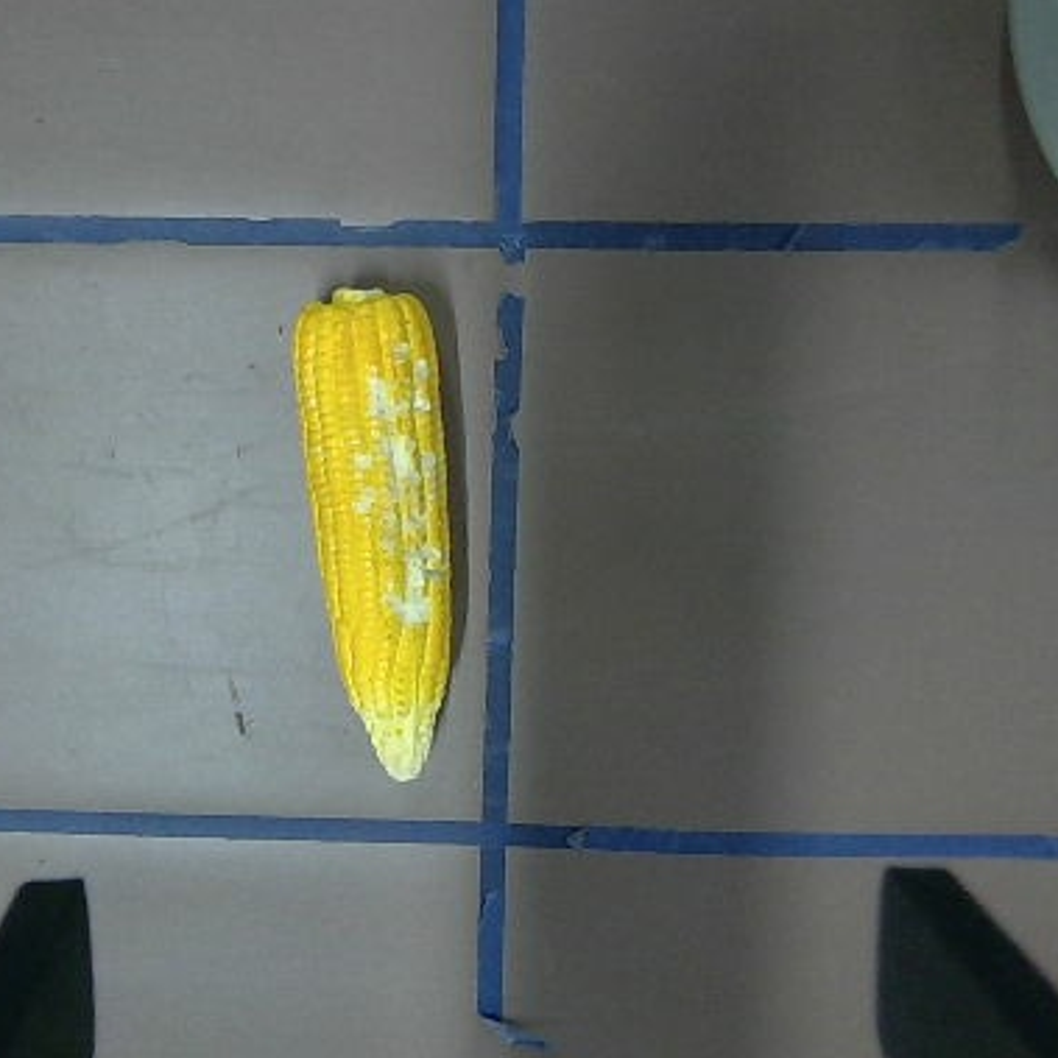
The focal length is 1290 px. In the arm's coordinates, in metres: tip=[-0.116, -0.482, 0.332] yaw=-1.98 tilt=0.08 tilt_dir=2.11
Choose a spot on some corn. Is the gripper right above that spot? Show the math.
Corn: at (361, 350)
Going straight down, the gripper lands at: (449, 437)
Gap right in the image ≈ -0.032 m
Gap up in the image ≈ 0.038 m
Image right, in the arm's axes = (cos(yaw), sin(yaw)) = (cos(-1.98), sin(-1.98)) = (-0.398, -0.917)
Image up, in the arm's axes = (-sin(yaw), cos(yaw)) = (0.917, -0.398)
Move = gap right · image right + gap up · image up = -0.032 · (-0.398, -0.917) + 0.038 · (0.917, -0.398) = (0.048, 0.014) m
Target = tip + move = (-0.116, -0.482) + (0.048, 0.014) = (-0.068, -0.468) m
Distance to move = √(0.048² + 0.014²) = 0.050 m
Lined up (within 0.02 m)? 0.050 ≥ 0.02, so no
